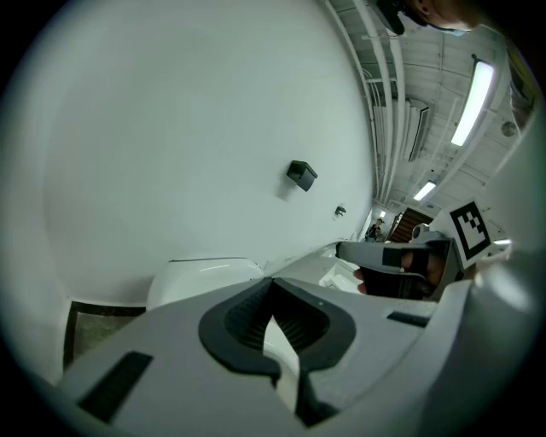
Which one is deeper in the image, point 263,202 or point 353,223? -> point 353,223
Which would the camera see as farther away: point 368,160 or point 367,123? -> point 368,160
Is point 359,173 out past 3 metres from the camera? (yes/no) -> no
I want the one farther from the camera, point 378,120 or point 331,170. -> point 378,120
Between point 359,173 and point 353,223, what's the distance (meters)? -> 1.42 metres
